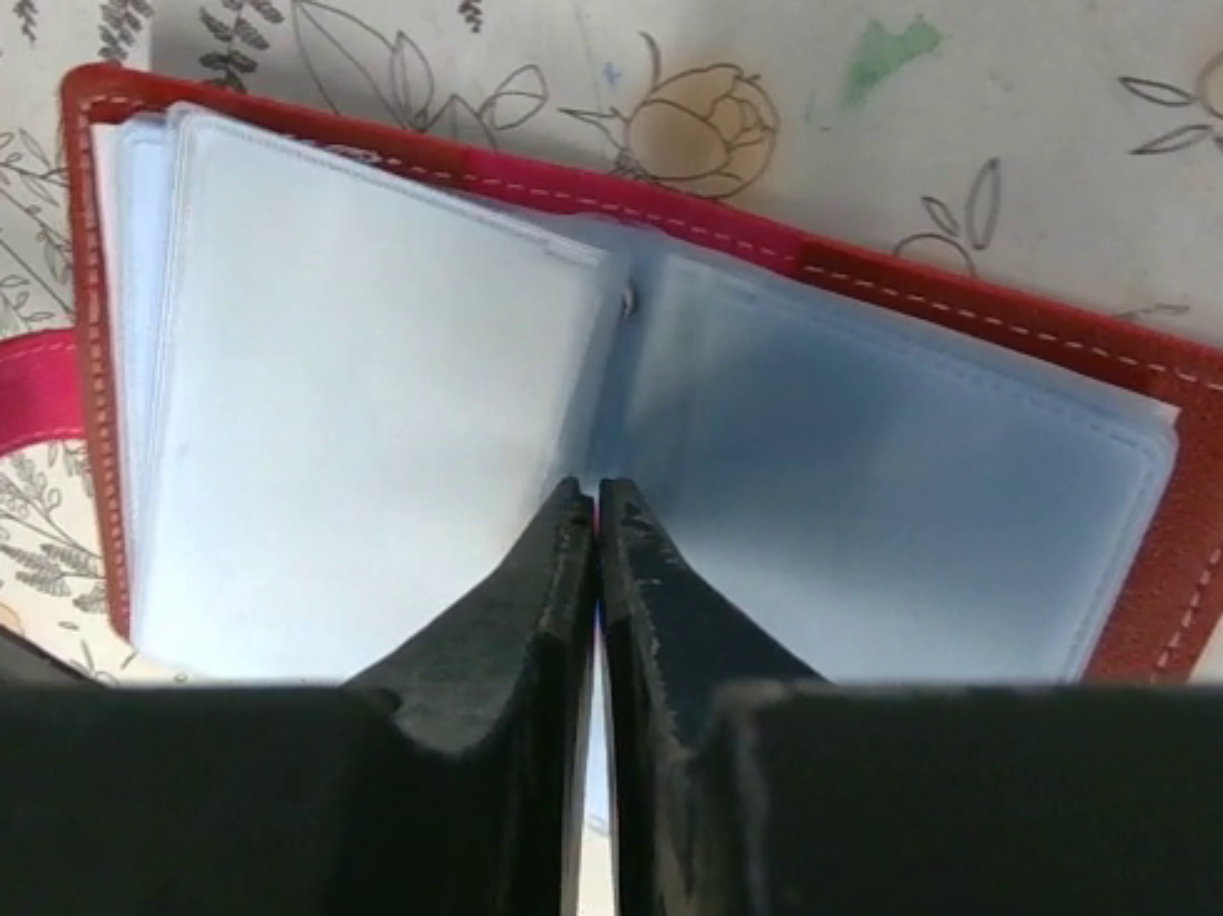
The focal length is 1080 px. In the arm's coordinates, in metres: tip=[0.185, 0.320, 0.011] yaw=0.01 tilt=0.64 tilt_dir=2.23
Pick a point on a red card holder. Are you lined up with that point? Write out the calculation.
Red card holder: at (13, 395)
Where the gripper would land if it went straight down: (614, 485)
Error right in the picture ≈ -0.092 m
Error up in the picture ≈ 0.008 m
Picture right, in the arm's axes = (cos(yaw), sin(yaw)) = (cos(0.01), sin(0.01)) = (1.000, 0.010)
Picture up, in the arm's axes = (-sin(yaw), cos(yaw)) = (-0.010, 1.000)
Move = error right × picture right + error up × picture up = -0.092 × (1.000, 0.010) + 0.008 × (-0.010, 1.000) = (-0.092, 0.007) m
Goal = tip + move = (0.185, 0.320) + (-0.092, 0.007) = (0.093, 0.327) m
Distance to move = √((-0.092)² + 0.007²) = 0.092 m
Lined up (within 0.02 m)? 0.092 ≥ 0.02, so no
